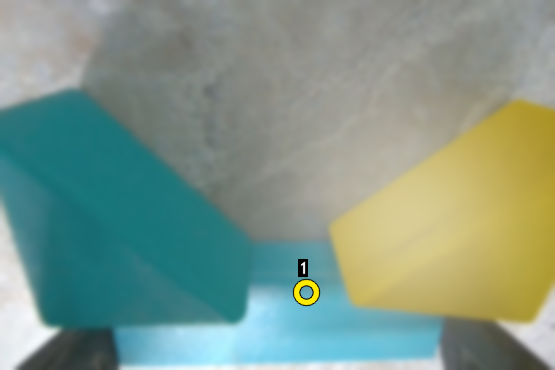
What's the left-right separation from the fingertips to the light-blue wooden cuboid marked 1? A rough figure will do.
Right by 7 mm.
